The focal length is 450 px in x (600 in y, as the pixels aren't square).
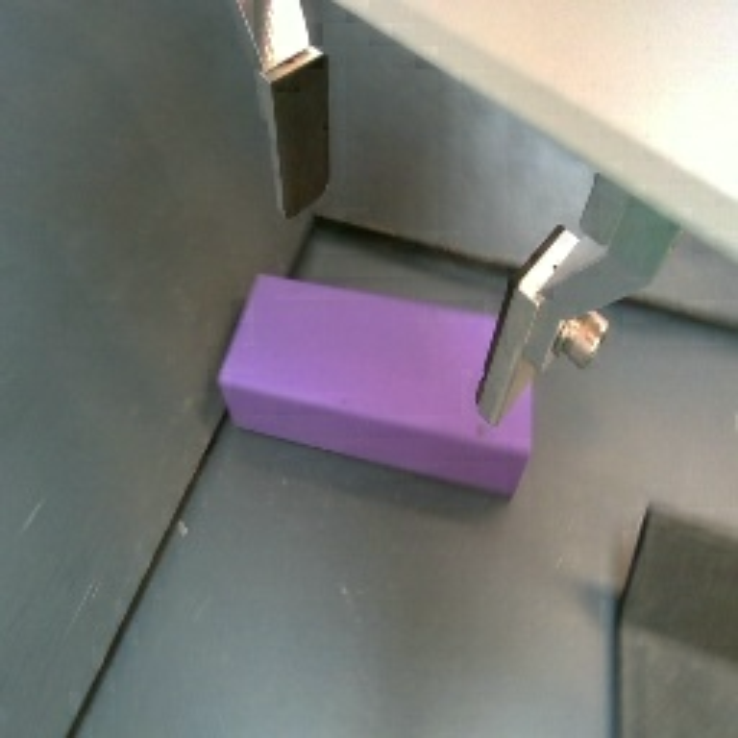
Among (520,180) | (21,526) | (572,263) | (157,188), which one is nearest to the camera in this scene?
(572,263)

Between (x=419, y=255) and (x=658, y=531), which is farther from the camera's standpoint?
(x=419, y=255)

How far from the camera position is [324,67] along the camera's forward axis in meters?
0.16

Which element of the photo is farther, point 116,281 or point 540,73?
point 116,281

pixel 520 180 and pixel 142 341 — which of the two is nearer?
pixel 142 341

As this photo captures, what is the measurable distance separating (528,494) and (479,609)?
52 millimetres

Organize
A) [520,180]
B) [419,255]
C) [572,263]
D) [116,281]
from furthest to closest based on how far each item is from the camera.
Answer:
1. [419,255]
2. [520,180]
3. [116,281]
4. [572,263]

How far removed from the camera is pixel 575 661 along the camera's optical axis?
19.1cm

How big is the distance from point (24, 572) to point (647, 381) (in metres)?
0.31

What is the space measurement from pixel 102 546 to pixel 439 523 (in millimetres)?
155

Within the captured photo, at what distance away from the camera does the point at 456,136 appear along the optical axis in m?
0.29

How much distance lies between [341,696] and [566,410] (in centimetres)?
15.9

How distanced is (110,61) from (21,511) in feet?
0.56

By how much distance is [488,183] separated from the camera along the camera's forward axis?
0.28m

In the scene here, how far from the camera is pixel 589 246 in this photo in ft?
0.35

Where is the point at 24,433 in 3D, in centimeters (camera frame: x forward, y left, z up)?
(18.4, 13.9, -1.9)

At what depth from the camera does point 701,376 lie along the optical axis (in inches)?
9.92

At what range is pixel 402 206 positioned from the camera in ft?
0.98

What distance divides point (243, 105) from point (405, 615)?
24.6cm

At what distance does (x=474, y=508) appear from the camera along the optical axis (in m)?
0.22

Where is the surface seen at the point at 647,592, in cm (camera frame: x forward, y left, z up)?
(18.5, -11.9, -6.9)

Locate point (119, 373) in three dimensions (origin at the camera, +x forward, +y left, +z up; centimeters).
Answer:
(21.3, 11.5, 0.0)

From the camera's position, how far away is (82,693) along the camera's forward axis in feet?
0.61
